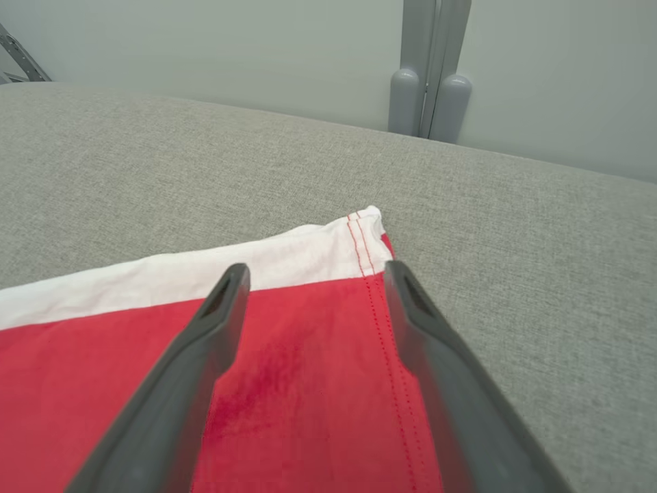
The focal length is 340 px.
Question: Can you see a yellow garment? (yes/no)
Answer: No.

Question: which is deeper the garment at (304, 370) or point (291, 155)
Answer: point (291, 155)

